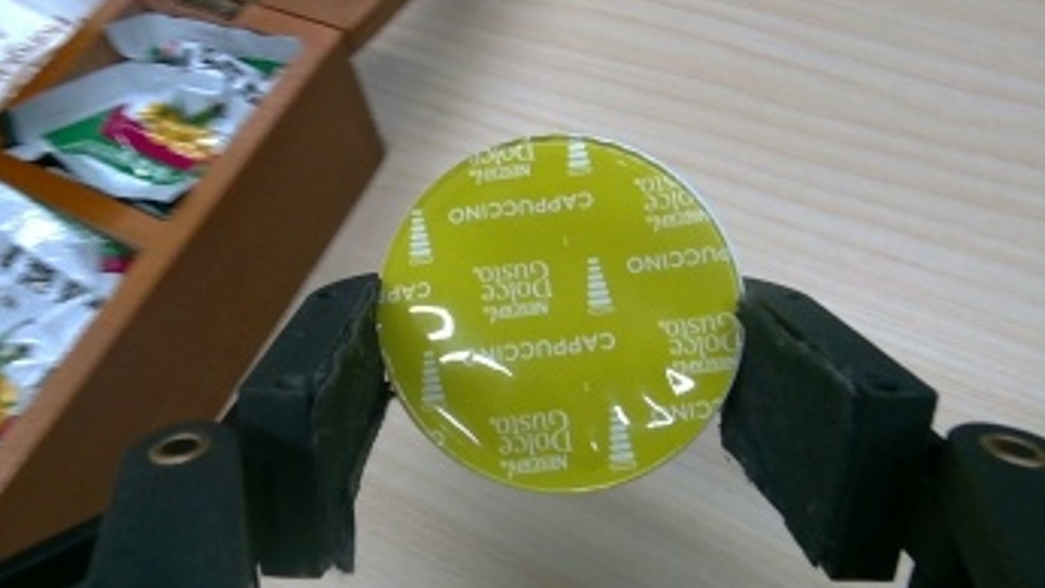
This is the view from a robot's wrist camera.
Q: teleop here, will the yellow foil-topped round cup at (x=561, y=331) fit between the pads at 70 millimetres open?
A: Yes.
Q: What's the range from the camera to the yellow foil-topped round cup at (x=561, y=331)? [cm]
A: 8.9 centimetres.
